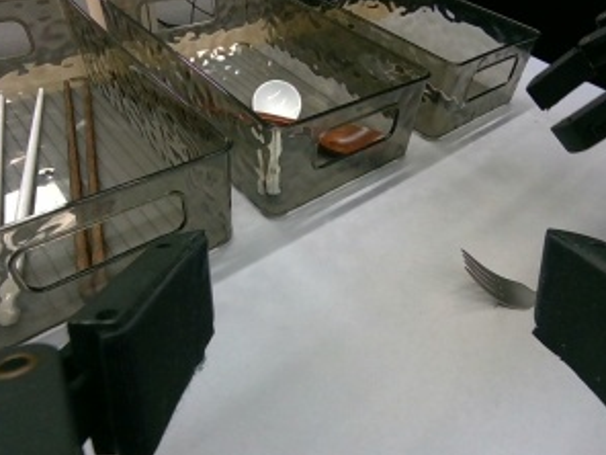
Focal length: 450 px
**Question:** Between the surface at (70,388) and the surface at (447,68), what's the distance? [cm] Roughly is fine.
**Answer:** Taking depth into account, the surface at (70,388) and the surface at (447,68) are 36 cm apart.

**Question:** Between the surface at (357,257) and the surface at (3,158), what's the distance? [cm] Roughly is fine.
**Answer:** Taking depth into account, the surface at (357,257) and the surface at (3,158) are 27 cm apart.

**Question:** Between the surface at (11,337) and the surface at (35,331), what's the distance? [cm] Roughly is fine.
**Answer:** Taking depth into account, the surface at (11,337) and the surface at (35,331) are 1 cm apart.

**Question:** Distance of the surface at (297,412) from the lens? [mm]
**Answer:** In camera coordinates, the surface at (297,412) has a depth of 224 mm.

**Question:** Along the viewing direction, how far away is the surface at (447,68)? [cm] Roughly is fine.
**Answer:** The z-distance from the camera to the surface at (447,68) is 36 cm.

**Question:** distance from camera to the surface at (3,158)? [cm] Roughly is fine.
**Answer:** The estimated depth of the surface at (3,158) from the camera is 34 cm.

